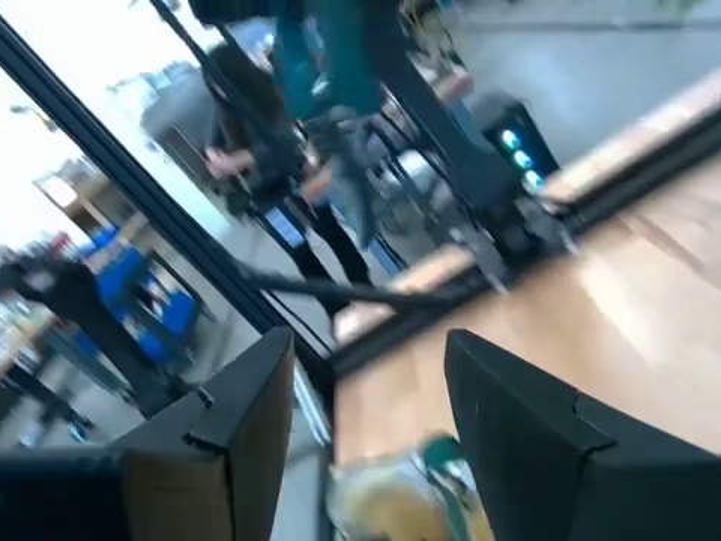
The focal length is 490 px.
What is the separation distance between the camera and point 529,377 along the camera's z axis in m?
0.08

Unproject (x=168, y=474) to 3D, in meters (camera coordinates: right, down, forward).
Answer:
(-0.017, 0.018, 0.042)

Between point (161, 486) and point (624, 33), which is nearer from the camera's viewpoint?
point (161, 486)

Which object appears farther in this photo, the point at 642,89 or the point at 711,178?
the point at 642,89

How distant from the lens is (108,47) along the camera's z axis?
3609mm

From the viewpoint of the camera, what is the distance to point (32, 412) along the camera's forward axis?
346.3 centimetres

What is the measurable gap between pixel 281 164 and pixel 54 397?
111.34 inches

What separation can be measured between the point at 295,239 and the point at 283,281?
1.46 m

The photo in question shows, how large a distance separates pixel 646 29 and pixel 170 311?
3841 millimetres

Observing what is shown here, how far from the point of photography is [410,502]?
0.42 metres

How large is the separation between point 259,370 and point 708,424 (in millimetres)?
455

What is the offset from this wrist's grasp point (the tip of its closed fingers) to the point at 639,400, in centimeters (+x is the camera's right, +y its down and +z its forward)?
(24.9, 10.0, 34.9)

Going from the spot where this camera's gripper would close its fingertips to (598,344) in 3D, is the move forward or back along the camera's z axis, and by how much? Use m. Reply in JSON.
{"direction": "forward", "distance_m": 0.422}

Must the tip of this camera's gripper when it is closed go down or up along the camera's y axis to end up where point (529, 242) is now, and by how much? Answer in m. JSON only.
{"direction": "up", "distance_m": 0.057}

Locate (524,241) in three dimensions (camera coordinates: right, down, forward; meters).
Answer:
(0.226, -0.041, 0.691)

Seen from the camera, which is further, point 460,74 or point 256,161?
point 256,161

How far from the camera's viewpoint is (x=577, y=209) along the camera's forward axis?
27.70 inches

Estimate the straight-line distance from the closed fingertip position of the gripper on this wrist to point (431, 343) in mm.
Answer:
615

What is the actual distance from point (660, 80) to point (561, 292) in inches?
104.63

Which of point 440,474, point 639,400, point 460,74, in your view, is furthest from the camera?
point 460,74

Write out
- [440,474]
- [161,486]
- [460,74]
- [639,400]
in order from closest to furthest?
[161,486] → [440,474] → [639,400] → [460,74]

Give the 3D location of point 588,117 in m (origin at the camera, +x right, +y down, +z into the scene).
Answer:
(1.286, -0.866, 2.839)

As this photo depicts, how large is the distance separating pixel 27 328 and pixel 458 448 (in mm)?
3959

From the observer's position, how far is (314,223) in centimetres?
217.4

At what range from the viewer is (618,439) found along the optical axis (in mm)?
64

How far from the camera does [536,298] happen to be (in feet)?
2.12

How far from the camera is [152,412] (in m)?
0.79
